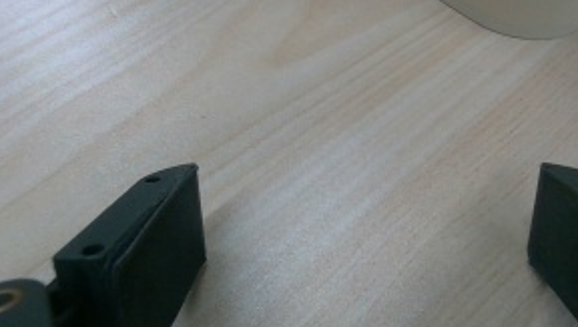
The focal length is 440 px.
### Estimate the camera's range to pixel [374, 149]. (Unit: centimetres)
11.6 centimetres.

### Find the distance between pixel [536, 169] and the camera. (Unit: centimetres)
11.0 centimetres.

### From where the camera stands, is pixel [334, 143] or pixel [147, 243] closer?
Pixel [147, 243].

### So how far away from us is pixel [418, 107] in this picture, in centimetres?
12.2 centimetres.

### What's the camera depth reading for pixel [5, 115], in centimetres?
13.1 centimetres.

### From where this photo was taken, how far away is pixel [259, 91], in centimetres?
12.9 centimetres.

